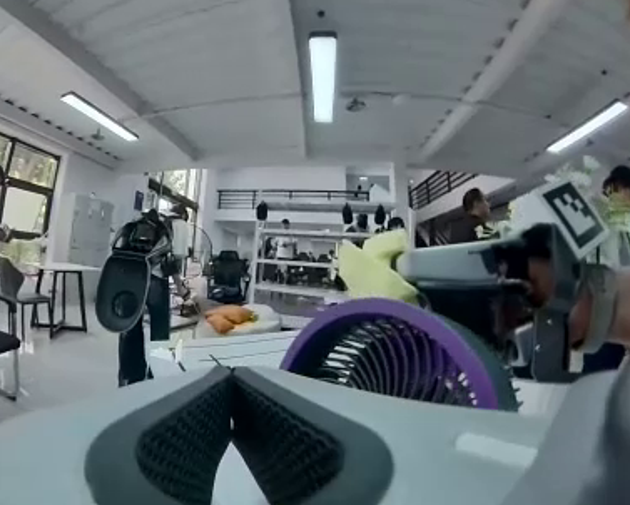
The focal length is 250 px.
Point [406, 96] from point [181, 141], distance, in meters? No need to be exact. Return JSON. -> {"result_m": 3.07}
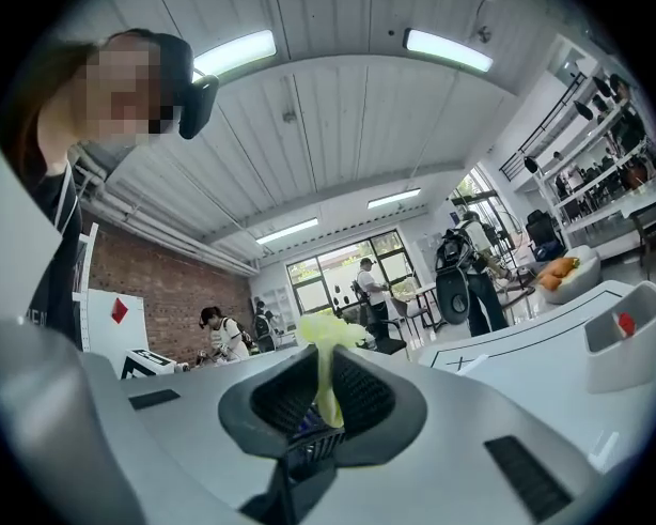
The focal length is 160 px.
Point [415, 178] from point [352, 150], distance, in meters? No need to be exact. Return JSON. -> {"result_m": 1.48}
